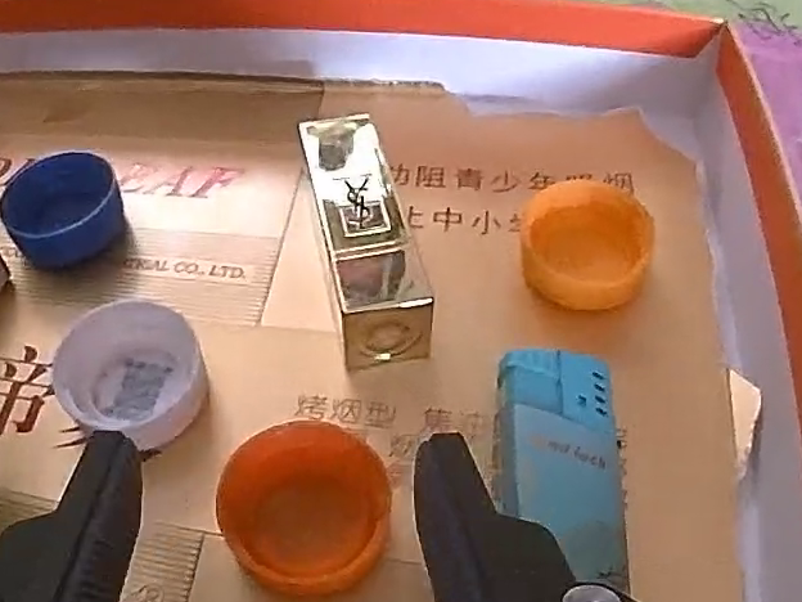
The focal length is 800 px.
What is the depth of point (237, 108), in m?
0.222
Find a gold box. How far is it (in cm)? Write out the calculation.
Pixel: (370, 248)
Edges: (325, 248), (408, 231)
Apparent size = sqrt((408 - 325)^2 + (248 - 231)^2) = 85 px
Physical size ≈ 1.7 cm
Depth = focal length * physical size / apparent size = 800 * 1.7 / 85 = 16.0 cm
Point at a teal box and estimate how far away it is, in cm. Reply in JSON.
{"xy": [563, 448], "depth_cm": 13.2}
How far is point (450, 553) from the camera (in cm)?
9.5
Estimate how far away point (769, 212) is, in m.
0.149
